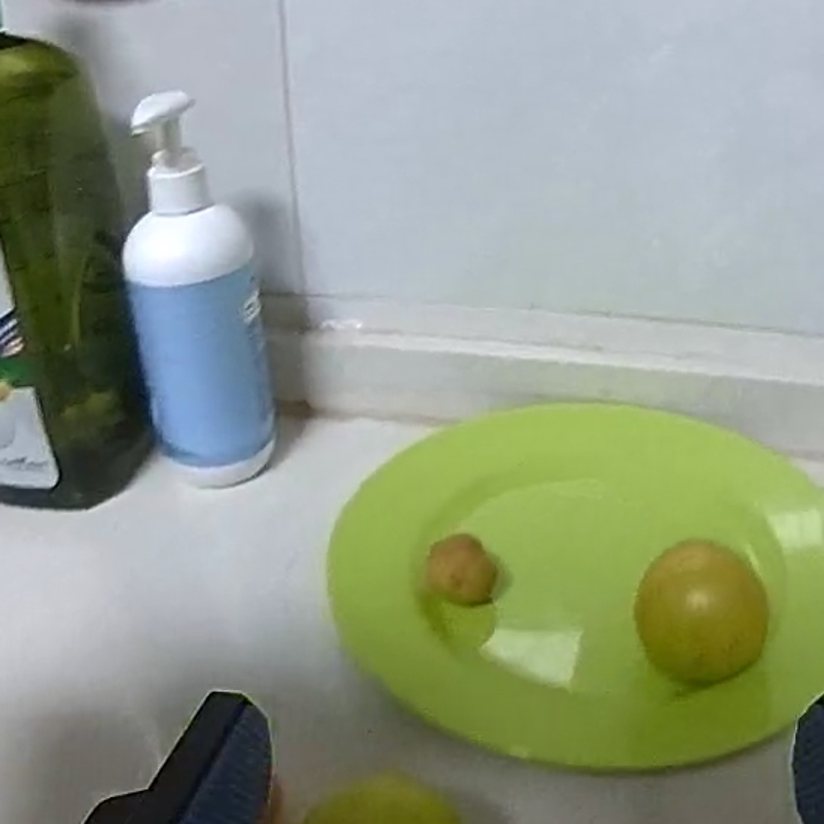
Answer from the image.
Q: Of the right or left border of the picture, which does the bigger yellow-green fruit at (698, 602) sit nearer to?
A: right
B: left
A: A
Q: Is a small leftward camera yaw a good way to centre the bigger yellow-green fruit at (698, 602)?
A: yes
B: no
A: B
